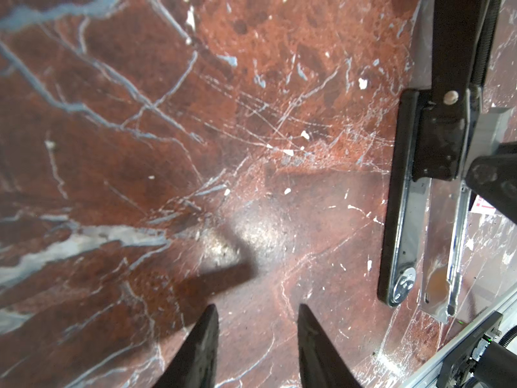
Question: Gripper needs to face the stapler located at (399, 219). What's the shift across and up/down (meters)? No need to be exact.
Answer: You'd go 0.10 m right and 0.01 m up.

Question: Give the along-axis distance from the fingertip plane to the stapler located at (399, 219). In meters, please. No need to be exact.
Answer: Roughly 0.06 m ahead of the tips.

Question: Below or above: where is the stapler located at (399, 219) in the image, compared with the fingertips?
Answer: The stapler located at (399, 219) appears above the fingertips in the image.

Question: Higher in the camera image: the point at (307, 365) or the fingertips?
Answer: In the camera image, the fingertips appear higher than the point at (307, 365).

